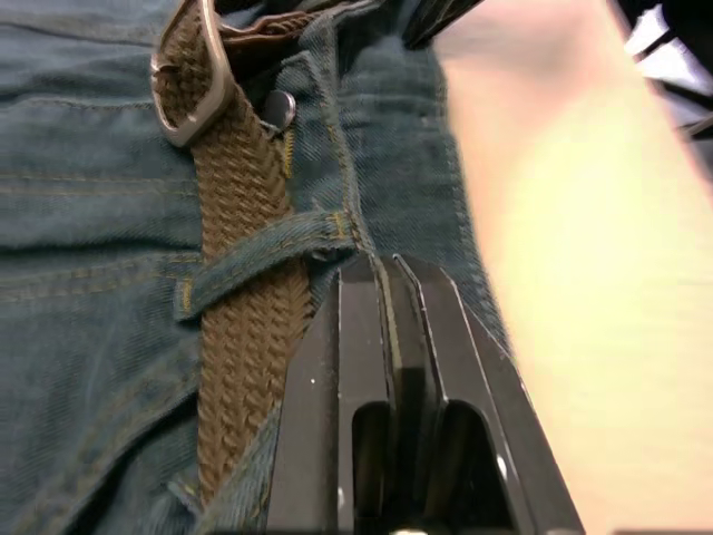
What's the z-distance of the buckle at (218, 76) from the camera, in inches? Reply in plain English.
Somewhere near 5 inches.
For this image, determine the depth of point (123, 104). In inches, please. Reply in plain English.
7 inches from the camera.
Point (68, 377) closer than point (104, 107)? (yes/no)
yes
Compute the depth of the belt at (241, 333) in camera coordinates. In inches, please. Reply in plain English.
It's roughly 4 inches from the lens.
